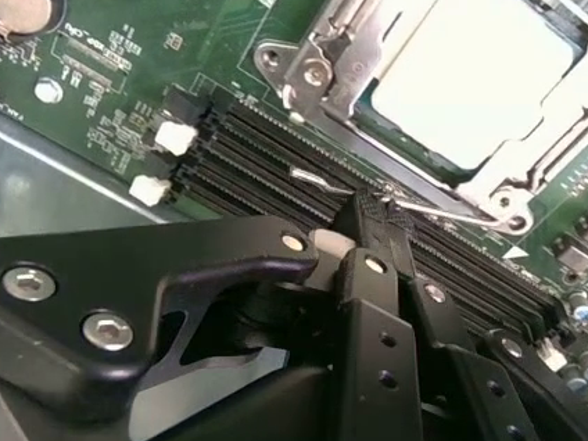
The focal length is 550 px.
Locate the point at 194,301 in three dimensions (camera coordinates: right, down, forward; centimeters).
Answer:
(-1.6, 1.4, 9.3)

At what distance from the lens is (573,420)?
9.6 cm

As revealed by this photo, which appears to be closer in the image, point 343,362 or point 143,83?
point 343,362

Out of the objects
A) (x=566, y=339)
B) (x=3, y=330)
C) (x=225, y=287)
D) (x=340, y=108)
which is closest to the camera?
(x=3, y=330)

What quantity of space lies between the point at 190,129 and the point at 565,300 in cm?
14.2

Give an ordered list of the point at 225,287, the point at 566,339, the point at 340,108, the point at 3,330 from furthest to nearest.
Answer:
the point at 566,339 > the point at 340,108 > the point at 225,287 > the point at 3,330

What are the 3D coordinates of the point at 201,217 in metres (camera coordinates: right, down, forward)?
(-0.031, -0.001, 0.191)

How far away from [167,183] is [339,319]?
9.1 cm

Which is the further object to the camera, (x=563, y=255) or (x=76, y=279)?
(x=563, y=255)

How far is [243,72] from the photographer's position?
0.16 m

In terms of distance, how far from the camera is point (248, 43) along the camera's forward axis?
0.521ft

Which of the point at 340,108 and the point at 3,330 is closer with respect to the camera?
the point at 3,330

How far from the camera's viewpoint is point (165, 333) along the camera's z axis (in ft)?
0.31

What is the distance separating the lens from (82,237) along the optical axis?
0.279ft

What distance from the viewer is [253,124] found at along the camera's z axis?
166mm

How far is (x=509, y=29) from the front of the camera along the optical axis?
0.456ft

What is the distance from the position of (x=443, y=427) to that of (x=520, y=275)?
0.12 m

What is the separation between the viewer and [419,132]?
0.16 meters

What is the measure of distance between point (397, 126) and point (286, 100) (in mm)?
33

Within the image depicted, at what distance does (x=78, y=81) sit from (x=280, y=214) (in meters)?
0.07

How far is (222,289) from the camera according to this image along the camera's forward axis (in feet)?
0.32

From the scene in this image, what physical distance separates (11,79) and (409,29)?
0.12m

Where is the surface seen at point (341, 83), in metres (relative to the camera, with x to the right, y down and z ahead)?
(0.013, -0.038, 0.154)
